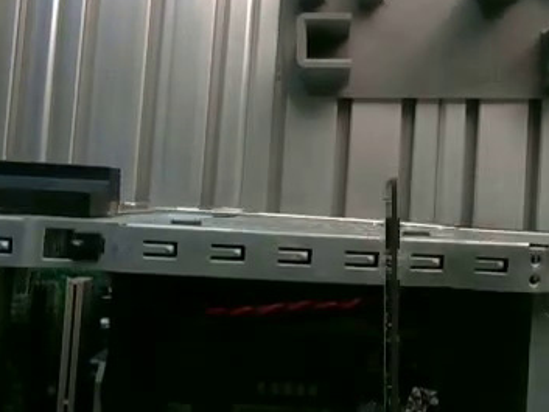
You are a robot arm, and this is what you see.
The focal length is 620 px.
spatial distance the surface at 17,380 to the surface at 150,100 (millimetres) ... 177
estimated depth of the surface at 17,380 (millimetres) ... 374
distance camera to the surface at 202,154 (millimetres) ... 380
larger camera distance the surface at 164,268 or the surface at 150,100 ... surface at 150,100
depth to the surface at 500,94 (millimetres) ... 361
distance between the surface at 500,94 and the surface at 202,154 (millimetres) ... 184
